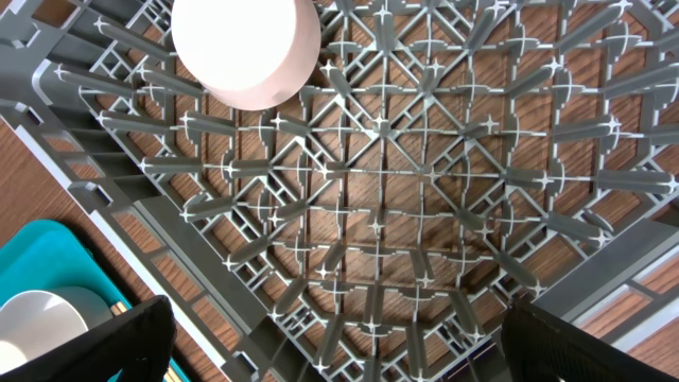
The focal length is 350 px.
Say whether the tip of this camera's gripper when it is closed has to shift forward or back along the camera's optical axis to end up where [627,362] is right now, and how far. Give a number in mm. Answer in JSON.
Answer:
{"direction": "back", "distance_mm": 35}

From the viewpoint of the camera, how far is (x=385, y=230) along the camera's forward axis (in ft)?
1.097

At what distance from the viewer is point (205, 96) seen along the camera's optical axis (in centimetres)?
35.0

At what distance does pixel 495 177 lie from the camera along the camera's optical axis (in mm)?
307

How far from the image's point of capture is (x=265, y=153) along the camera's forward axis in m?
0.337

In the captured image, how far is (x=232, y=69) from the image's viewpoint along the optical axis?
0.256 meters

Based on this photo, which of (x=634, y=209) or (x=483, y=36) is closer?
(x=483, y=36)

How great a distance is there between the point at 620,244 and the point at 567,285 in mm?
56

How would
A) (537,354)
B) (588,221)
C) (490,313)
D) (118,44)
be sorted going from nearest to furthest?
(537,354)
(588,221)
(490,313)
(118,44)

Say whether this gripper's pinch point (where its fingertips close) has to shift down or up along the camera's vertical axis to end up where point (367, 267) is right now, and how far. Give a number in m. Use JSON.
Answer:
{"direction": "down", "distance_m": 0.042}

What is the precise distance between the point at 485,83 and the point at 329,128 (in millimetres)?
148

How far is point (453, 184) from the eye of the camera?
317 millimetres

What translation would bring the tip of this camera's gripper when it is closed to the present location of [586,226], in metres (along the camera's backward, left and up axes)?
(-0.149, -0.178, 0.008)

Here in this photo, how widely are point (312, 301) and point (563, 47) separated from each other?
31.8cm

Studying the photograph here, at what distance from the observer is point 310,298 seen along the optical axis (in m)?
0.347

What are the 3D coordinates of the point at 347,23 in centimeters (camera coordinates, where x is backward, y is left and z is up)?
(-31.5, -1.0, 15.2)

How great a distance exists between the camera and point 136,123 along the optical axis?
0.316 metres

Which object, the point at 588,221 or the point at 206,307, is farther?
the point at 206,307

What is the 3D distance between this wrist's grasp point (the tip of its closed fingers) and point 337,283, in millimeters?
253

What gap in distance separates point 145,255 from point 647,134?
1.393 ft

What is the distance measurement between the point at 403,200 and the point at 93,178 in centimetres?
27.9

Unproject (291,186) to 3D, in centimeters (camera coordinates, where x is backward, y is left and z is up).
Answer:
(-34.2, 4.5, 0.3)

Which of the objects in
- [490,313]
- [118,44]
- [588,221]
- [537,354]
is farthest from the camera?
[118,44]

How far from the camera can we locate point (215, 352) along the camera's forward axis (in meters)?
0.266

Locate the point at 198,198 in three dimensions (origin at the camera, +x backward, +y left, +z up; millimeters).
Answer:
(-353, 141, -10)

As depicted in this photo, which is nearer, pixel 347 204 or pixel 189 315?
pixel 189 315

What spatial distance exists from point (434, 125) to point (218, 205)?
21.1 centimetres
